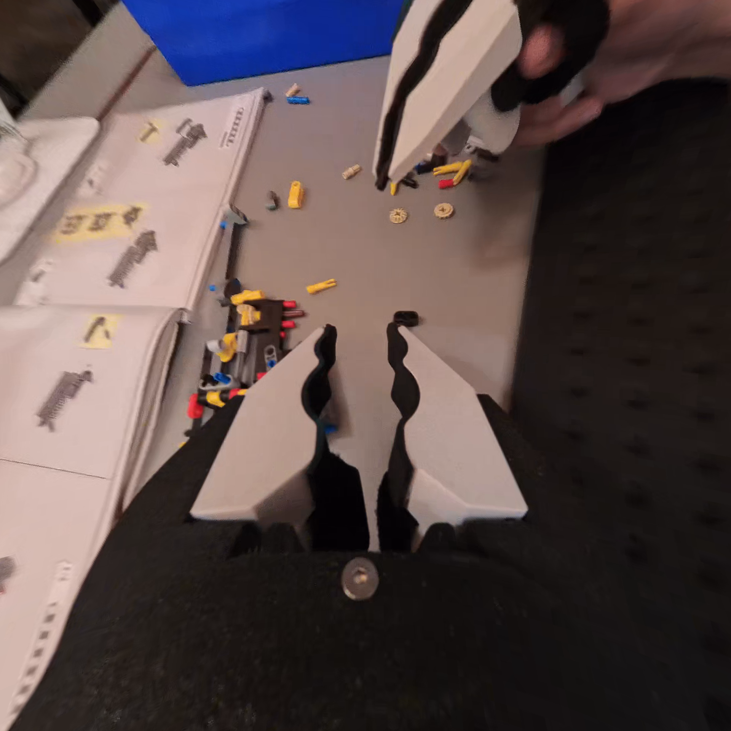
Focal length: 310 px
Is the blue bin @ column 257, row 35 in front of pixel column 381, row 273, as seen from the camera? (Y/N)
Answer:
N
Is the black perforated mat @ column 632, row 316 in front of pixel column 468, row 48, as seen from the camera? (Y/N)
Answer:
N
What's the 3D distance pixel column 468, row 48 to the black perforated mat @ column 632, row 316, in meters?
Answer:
0.139 meters
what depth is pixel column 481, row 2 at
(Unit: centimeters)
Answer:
11.2 centimeters
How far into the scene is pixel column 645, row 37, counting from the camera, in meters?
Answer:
0.146 meters
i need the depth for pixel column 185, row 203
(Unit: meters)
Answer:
0.283 meters
